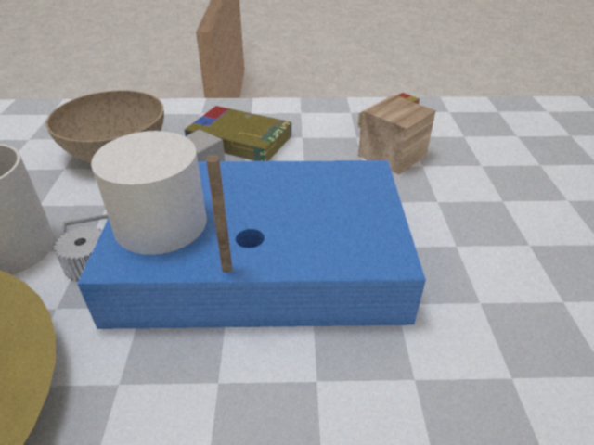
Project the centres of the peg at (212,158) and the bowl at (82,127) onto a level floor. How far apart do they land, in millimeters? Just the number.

220

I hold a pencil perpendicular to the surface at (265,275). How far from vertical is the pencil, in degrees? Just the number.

1

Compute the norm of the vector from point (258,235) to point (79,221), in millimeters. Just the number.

147

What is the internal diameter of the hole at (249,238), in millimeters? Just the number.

17

